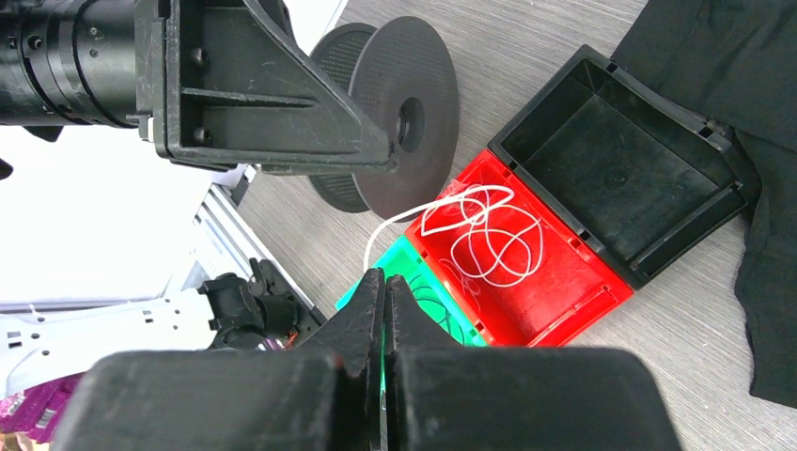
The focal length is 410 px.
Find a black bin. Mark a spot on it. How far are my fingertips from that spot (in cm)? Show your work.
Where the fingertips would meet: at (385, 279), depth ≈ 14.9 cm
Black bin: at (643, 178), depth ≈ 38.1 cm
Ahead = object depth − fingertip depth = 38.1 − 14.9 = 23.2 cm
Right of the fingertips ≈ 23.9 cm
Down from the fingertips ≈ -6.8 cm
Distance = √(ahead² + right² + down²) = √(23.2² + 23.9² + (-6.8)²) = 34.0 cm
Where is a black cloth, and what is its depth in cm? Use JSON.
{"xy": [707, 49], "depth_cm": 35.4}
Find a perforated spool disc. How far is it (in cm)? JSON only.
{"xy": [402, 89], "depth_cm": 38.4}
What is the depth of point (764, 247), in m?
0.32
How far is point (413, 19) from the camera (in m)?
0.37
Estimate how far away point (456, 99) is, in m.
0.47
